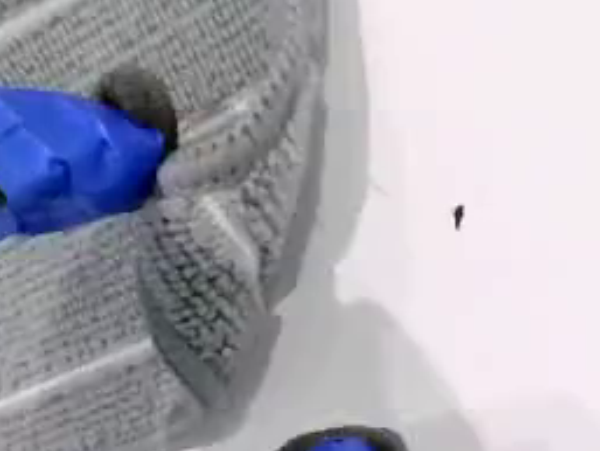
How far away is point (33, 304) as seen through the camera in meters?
0.182

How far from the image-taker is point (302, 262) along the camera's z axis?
157 millimetres

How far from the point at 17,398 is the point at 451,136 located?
0.304 feet

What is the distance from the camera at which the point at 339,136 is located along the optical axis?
0.491 feet

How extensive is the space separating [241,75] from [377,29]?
0.019 meters

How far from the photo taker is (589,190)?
0.432 feet

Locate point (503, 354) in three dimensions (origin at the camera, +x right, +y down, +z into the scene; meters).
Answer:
(0.028, 0.017, 0.142)

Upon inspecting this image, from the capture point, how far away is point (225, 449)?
0.560 feet

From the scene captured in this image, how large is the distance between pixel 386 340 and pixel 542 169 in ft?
0.113

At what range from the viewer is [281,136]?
5.73 inches

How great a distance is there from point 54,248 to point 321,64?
0.058m

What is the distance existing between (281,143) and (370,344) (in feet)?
0.104

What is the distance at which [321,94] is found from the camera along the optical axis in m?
0.149

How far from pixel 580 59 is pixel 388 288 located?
4.2 cm

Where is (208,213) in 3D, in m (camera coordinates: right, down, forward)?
(-0.012, -0.001, 0.146)

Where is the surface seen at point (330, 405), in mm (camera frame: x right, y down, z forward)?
(4, 27, 158)

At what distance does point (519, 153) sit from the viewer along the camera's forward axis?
13.6cm

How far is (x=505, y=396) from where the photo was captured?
0.142m
